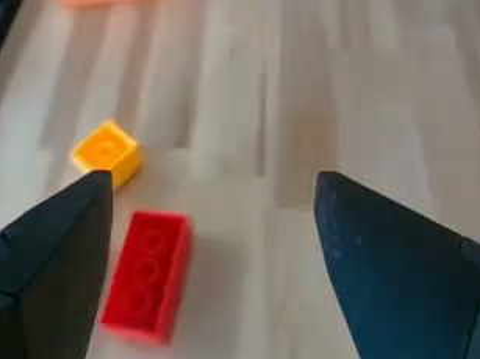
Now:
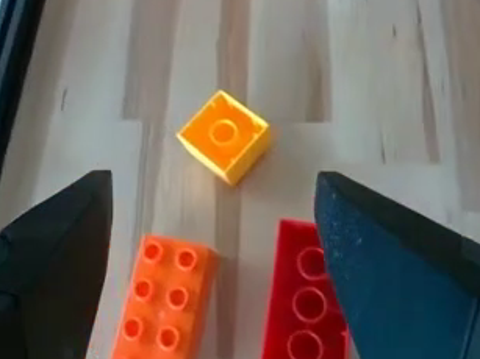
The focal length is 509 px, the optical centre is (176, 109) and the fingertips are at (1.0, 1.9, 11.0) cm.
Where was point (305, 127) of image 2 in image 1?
[172, 152]
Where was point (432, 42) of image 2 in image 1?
[270, 91]
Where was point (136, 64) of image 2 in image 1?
[55, 109]
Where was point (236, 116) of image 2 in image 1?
[115, 138]
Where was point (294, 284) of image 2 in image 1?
[136, 256]
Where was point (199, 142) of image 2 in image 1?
[85, 159]
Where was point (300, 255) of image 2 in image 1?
[145, 235]
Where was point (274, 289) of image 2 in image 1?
[120, 260]
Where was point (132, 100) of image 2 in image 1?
[48, 136]
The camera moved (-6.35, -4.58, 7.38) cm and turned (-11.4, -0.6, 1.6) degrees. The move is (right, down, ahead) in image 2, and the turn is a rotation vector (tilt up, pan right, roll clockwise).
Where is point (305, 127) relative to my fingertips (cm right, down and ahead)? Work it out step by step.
Same point in image 1: (172, 152)
Lens distortion: small
Without the rotation = (172, 152) rotated by (11.4, 0.6, -1.6) degrees = (177, 50)
Parallax in x = 177 - 305 = -128 px
Pixels from centre = 177 - 176 = 1 px
Depth = (focal length · move right - pixels from centre · move ahead) / parallax = (509 · (-6.35) - 1 · 7.38) / (-128) = (-3232.15 - 7.38) / (-128) = -3239.53 / (-128) = 25.3 cm
Right of the camera = (x - centre x) · depth / focal length = (305 - 176) · 25.3 / 509 = 6.4 cm
Down from the camera = (y - centre y) · depth / focal length = (127 - 109) · 25.3 / 509 = 0.9 cm
From the fingertips = (right, down, depth) - fingertips = (6.4, 0.9, 25.3) - (1.0, 1.9, 11.0) = (5.4, -1.0, 14.3) cm
Between the fingers? no
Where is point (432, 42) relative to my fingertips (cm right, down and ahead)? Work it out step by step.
Same point in image 1: (270, 91)
Lens distortion: small
Without the rotation = (270, 91) rotated by (11.4, 0.6, -1.6) degrees = (276, -15)
Parallax in x = 276 - 432 = -156 px
Pixels from centre = 276 - 176 = 100 px
Depth = (focal length · move right - pixels from centre · move ahead) / parallax = (509 · (-6.35) - 100 · 7.38) / (-156) = (-3232.15 - 738) / (-156) = -3970.15 / (-156) = 25.4 cm
Right of the camera = (x - centre x) · depth / focal length = (432 - 176) · 25.4 / 509 = 12.8 cm
Down from the camera = (y - centre y) · depth / focal length = (42 - 109) · 25.4 / 509 = -3.3 cm
From the fingertips = (right, down, depth) - fingertips = (12.8, -3.3, 25.4) - (1.0, 1.9, 11.0) = (11.8, -5.2, 14.4) cm
Between the fingers? no
